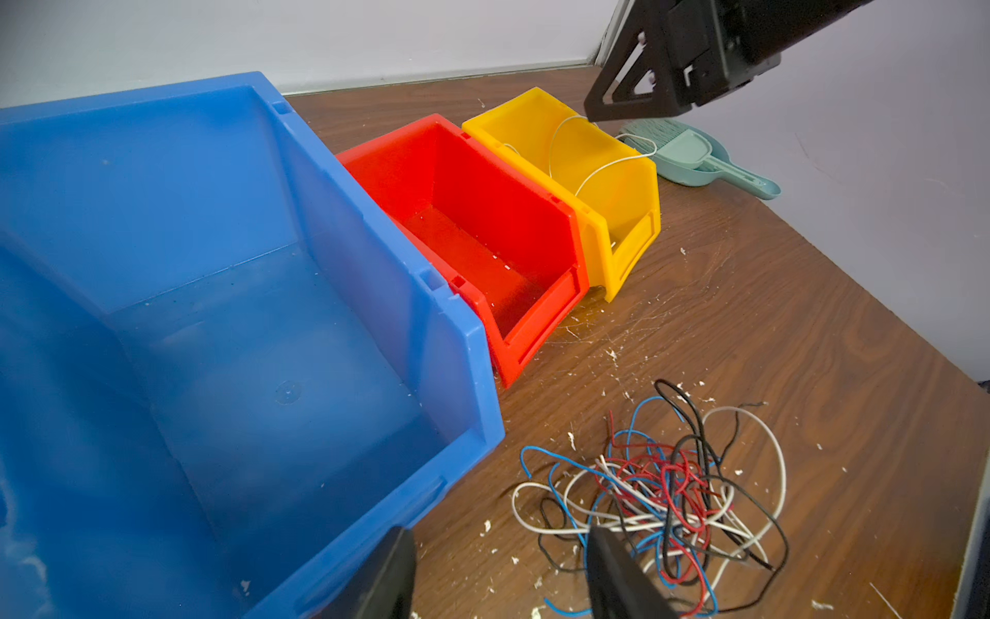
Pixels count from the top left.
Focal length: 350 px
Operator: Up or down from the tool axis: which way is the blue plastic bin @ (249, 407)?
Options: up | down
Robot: down
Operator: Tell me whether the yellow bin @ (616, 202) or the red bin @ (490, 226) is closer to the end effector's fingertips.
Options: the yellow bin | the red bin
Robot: the red bin
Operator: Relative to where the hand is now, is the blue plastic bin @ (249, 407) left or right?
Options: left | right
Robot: left
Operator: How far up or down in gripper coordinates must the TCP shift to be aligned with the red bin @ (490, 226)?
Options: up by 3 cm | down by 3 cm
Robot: up by 3 cm
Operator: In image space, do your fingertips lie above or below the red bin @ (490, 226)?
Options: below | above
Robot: below
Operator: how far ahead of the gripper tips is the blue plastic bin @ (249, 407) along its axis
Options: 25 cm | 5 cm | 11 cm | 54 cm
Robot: 11 cm
